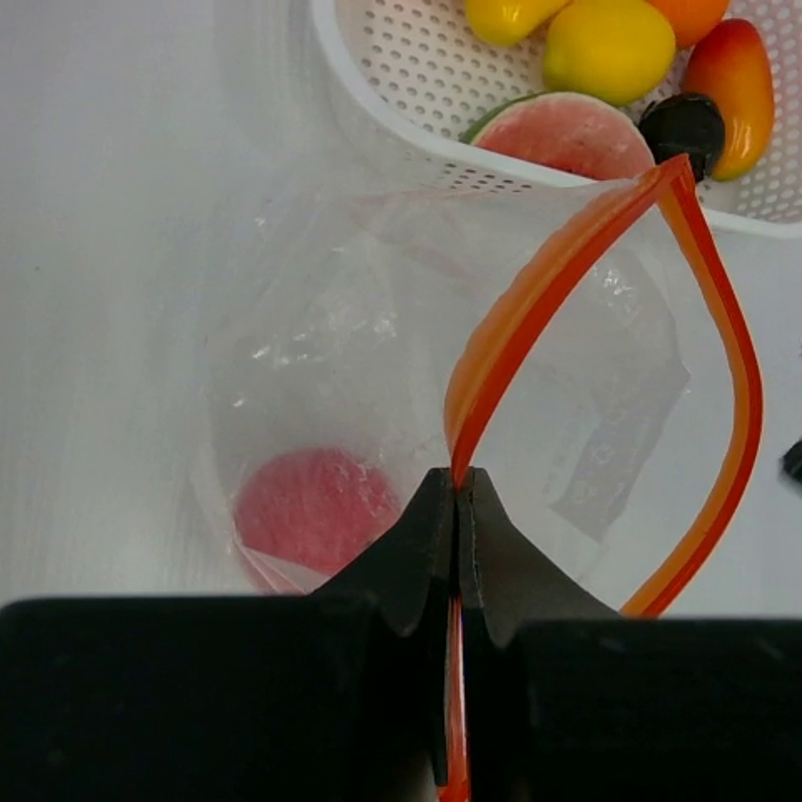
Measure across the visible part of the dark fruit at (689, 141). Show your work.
True size ≈ 5.7 cm
Edge pixels: (668, 98), (707, 176)
Apparent size = √((707 − 668)² + (176 − 98)²) = 87 px
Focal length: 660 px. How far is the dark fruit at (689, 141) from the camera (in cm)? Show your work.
Distance from the camera = focal length × true size ÷ apparent size = 660 × 5.7 ÷ 87 = 43.2 cm
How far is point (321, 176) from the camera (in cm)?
37.8
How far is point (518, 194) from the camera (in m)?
0.385
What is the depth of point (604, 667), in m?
0.032
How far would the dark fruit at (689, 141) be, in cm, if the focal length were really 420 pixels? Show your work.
Distance from the camera = focal length × true size ÷ apparent size = 420 × 5.7 ÷ 87 = 27.5 cm
